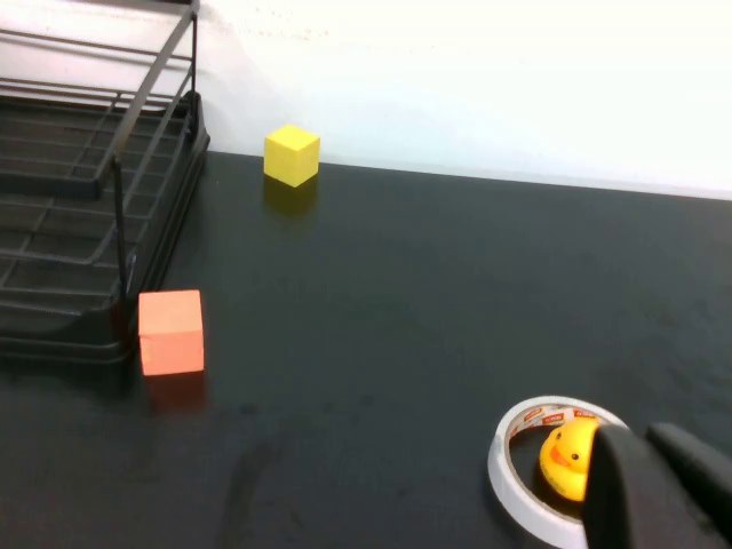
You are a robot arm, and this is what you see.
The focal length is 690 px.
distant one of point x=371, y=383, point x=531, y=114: Point x=531, y=114
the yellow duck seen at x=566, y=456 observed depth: 378 mm
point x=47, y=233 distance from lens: 499 mm
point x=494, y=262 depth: 555 mm
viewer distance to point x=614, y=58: 590 mm
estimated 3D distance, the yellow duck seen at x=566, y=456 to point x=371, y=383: 127 mm
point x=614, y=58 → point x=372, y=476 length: 415 mm
